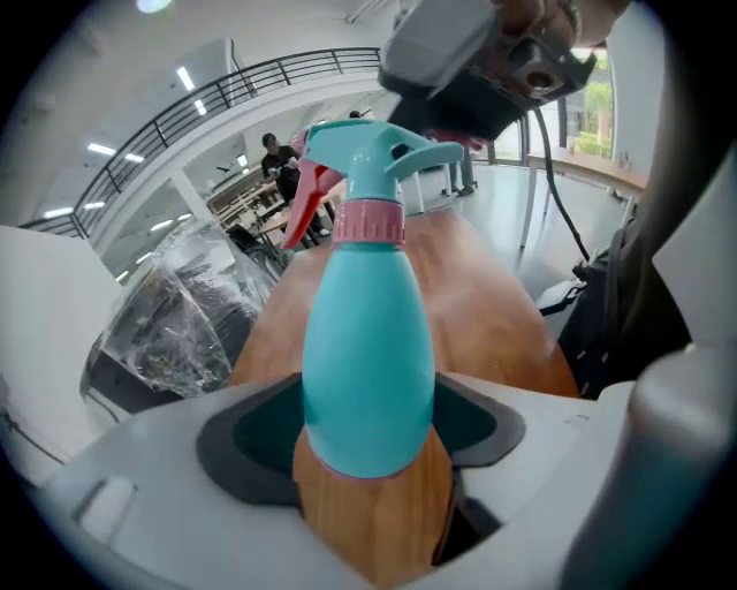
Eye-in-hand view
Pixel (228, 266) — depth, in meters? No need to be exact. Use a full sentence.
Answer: The distance from the camera to pixel (228, 266) is 0.49 m.
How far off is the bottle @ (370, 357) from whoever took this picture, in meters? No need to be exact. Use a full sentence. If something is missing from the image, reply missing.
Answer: The camera's distance to the bottle @ (370, 357) comes out to 0.06 m.
